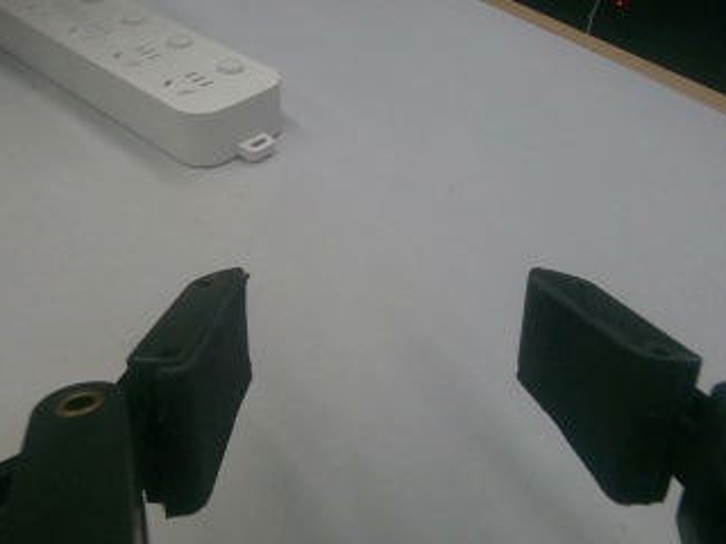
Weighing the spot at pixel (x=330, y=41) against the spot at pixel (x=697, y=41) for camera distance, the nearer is the spot at pixel (x=330, y=41).
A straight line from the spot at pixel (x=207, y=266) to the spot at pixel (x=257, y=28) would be 26.3 centimetres long.
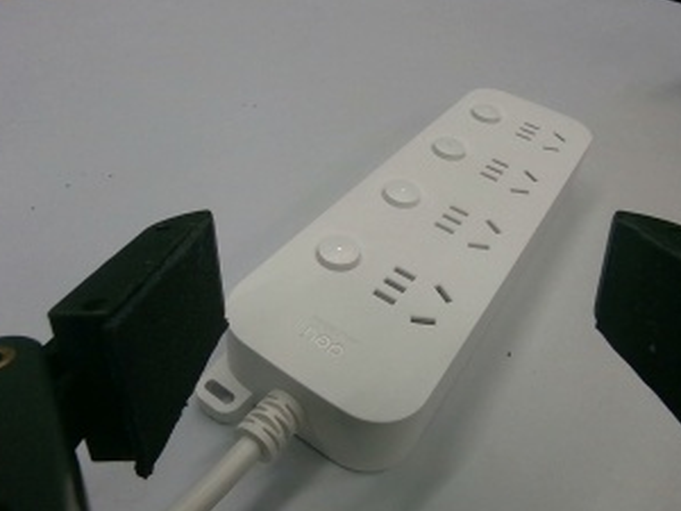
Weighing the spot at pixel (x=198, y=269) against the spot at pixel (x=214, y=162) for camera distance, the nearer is the spot at pixel (x=198, y=269).
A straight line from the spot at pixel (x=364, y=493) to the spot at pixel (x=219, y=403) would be 5.2 centimetres long.
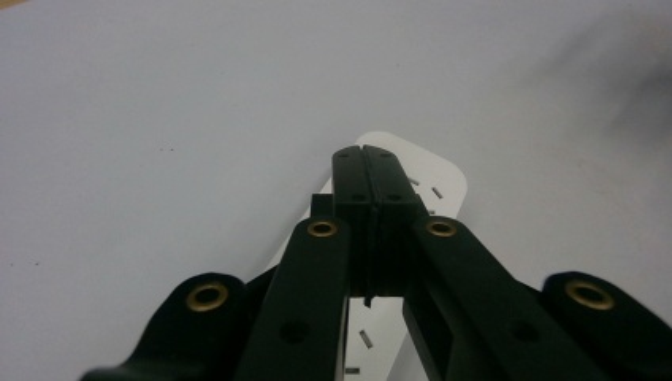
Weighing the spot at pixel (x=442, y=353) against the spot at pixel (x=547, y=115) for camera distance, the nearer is the spot at pixel (x=442, y=353).
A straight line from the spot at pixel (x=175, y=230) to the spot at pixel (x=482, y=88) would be 25.2 centimetres long.
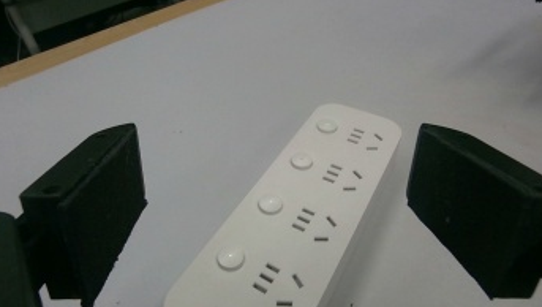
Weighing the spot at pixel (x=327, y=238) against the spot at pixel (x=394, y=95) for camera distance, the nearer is the spot at pixel (x=327, y=238).
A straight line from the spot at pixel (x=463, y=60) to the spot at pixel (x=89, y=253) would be 42.0 centimetres long.
